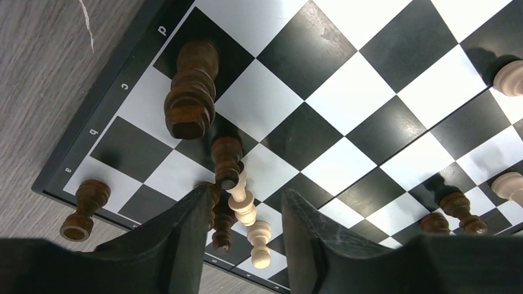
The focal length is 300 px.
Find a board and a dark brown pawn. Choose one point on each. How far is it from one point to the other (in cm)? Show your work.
Board: pixel (361, 109), depth ≈ 14.6 cm
Dark brown pawn: pixel (92, 193), depth ≈ 16.0 cm
Difference in the image plane ≈ 14.7 cm
Depth difference = 16.0 - 14.6 = 1.4 cm
Straight-line distance = √(difference in the image plane² + depth difference²) = √(14.7² + 1.4²) = 14.8 cm
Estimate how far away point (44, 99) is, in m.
0.15
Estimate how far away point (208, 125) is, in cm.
8.9
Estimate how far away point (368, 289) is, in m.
0.05
